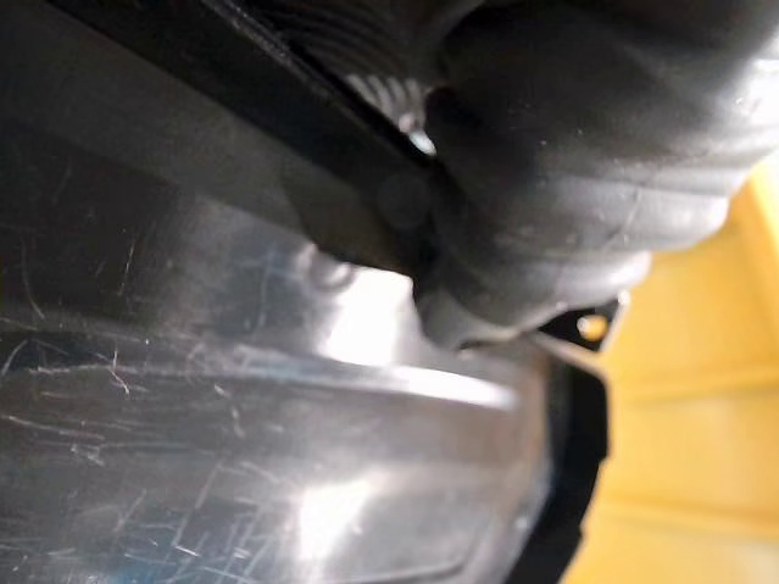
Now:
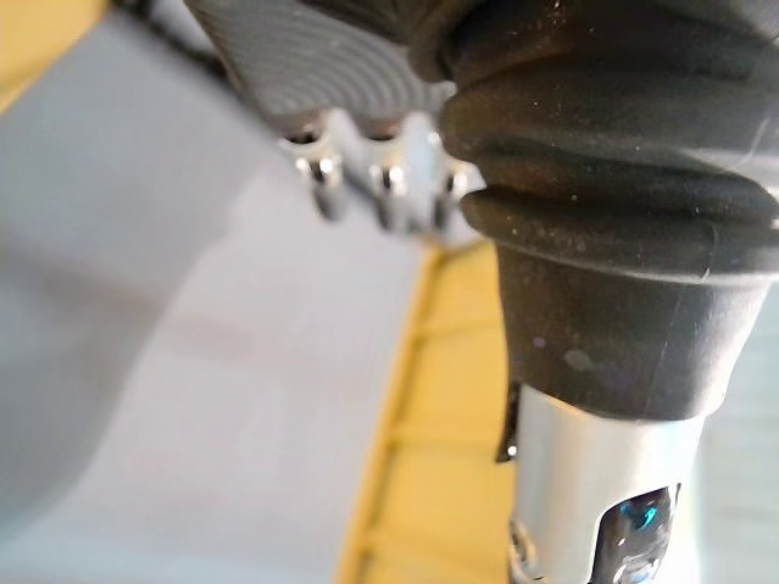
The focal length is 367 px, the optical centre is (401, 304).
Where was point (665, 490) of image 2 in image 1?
moved
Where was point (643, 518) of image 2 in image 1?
moved
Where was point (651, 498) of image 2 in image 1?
moved
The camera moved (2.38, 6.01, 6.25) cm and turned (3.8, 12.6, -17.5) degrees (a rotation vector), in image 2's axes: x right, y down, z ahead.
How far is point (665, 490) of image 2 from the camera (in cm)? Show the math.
Same point in image 1: it moved, so can't triangulate
Depth by eye ~ 6.7 cm
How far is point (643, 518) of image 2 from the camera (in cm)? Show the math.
Same point in image 1: it moved, so can't triangulate
Depth by eye ~ 6.8 cm
